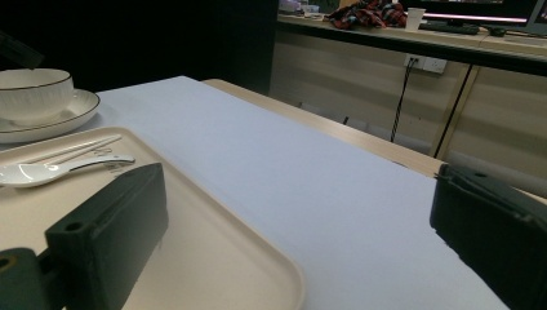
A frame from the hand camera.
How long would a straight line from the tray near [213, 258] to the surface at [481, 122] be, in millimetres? Around 1458 mm.
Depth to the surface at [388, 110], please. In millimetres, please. 1514 mm or so.
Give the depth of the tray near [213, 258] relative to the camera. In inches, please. I'd estimate 9.3 in.
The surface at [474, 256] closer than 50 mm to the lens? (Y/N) N.
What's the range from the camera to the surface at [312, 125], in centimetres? It's 53.7 cm away.
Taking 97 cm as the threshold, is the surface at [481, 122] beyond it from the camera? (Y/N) Y.
